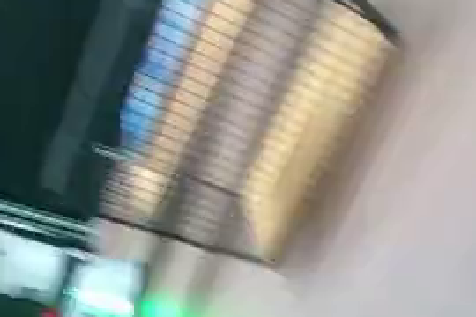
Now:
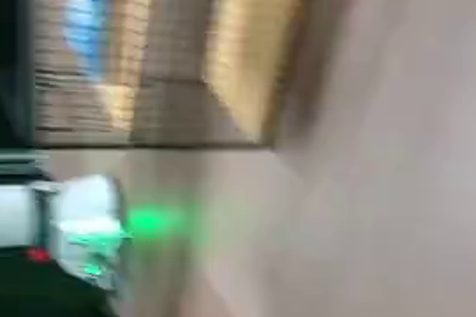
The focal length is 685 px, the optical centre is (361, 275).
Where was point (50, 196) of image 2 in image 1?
[79, 264]
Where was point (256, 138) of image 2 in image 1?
[267, 255]
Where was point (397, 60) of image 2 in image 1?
[400, 210]
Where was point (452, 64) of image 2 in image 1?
[442, 223]
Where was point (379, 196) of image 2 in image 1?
out of view
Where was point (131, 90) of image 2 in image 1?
[161, 177]
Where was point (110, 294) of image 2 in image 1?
out of view
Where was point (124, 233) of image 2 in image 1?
out of view
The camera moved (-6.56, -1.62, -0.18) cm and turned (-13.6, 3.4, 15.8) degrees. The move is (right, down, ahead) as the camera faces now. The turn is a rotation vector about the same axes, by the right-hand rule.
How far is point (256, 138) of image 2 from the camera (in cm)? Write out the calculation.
Same point in image 1: (267, 255)
Lens distortion: small
Corrected for the turn = (267, 255) rotated by (13.6, -3.4, -15.8) degrees = (197, 123)
Parallax in x = 197 - 256 = -59 px
Pixels from centre = 197 - 361 = -164 px
Depth = (focal length * move right - pixels from centre * move ahead) / parallax = (685 * (-6.56) - (-164) * (-0.18)) / (-59) = (-4493.6 - 29.52) / (-59) = -4523.12 / (-59) = 76.7 cm
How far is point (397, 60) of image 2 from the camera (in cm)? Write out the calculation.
Same point in image 1: (400, 210)
Lens distortion: small
Corrected for the turn = (400, 210) rotated by (13.6, -3.4, -15.8) degrees = (317, 38)
Parallax in x = 317 - 397 = -80 px
Pixels from centre = 317 - 361 = -44 px
Depth = (focal length * move right - pixels from centre * move ahead) / parallax = (685 * (-6.56) - (-44) * (-0.18)) / (-80) = (-4493.6 - 7.92) / (-80) = -4501.52 / (-80) = 56.3 cm
